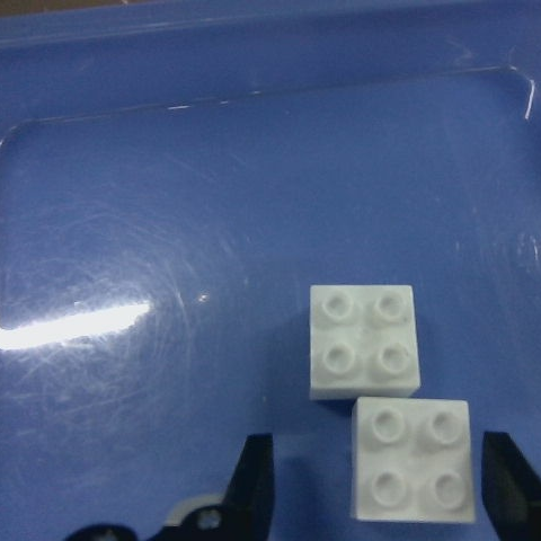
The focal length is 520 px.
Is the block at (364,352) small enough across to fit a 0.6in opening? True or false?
False.
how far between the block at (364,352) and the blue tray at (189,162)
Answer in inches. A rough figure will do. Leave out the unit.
4
